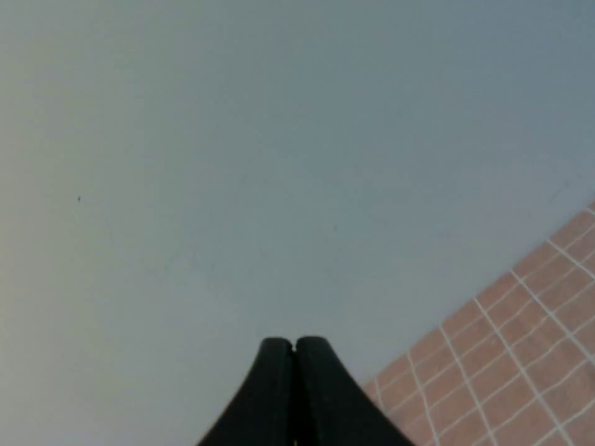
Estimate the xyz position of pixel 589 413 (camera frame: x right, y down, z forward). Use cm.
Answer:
(19.2, 12.6, 37.9)

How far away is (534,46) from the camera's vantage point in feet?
1.787

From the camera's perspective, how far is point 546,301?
51.3cm

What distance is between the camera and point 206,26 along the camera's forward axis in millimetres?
545

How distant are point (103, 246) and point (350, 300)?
28.4cm

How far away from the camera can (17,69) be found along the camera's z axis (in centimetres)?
55.2

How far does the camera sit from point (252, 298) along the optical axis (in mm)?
639

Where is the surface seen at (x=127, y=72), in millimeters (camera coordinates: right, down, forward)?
(-168, -149, 558)

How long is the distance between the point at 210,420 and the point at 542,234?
17.40 inches

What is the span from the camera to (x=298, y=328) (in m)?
0.649

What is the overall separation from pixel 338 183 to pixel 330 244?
0.069 m

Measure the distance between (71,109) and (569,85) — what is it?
490 millimetres

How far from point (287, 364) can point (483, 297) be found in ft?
1.796

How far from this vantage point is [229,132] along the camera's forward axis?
0.579m

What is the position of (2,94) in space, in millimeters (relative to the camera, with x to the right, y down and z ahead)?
(-297, -129, 561)

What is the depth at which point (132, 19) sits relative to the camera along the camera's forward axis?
53.9cm

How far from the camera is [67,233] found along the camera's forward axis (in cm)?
62.0

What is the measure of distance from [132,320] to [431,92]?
16.33 inches
